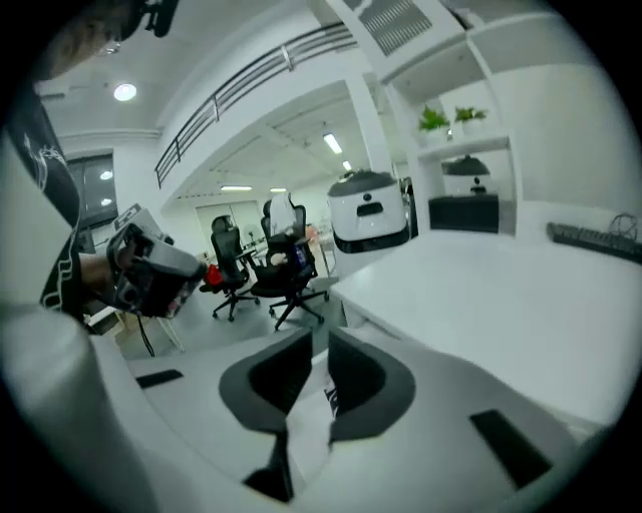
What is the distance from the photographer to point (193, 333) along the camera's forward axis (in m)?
1.39

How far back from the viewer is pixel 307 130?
249.1 cm

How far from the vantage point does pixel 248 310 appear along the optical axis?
170.9cm

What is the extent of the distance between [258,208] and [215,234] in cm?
488.4

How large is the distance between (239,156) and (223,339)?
3.46 metres

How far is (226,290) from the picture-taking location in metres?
1.68

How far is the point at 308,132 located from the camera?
2.57 metres

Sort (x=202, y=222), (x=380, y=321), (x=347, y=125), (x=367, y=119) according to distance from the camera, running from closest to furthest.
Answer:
1. (x=380, y=321)
2. (x=367, y=119)
3. (x=347, y=125)
4. (x=202, y=222)

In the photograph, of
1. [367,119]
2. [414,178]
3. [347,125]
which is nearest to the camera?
[414,178]

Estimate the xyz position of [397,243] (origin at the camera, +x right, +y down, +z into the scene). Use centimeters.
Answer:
(50.0, -6.2, 91.9)

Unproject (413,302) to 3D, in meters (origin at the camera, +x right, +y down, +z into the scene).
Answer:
(0.136, 0.071, 0.196)

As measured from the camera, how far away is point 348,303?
0.25 meters

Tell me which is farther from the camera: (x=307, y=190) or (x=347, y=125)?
(x=307, y=190)

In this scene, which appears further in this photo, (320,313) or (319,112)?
(319,112)

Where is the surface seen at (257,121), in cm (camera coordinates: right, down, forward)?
(-87.8, -183.4, 161.2)

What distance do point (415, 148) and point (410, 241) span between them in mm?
272

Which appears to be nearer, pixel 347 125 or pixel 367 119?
pixel 367 119

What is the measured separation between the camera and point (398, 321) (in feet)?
0.58

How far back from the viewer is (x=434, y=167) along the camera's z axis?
0.41 metres

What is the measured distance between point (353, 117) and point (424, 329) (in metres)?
3.48

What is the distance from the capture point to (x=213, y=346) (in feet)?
3.82

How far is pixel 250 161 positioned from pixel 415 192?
398.5cm

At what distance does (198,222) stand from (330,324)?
532.7cm
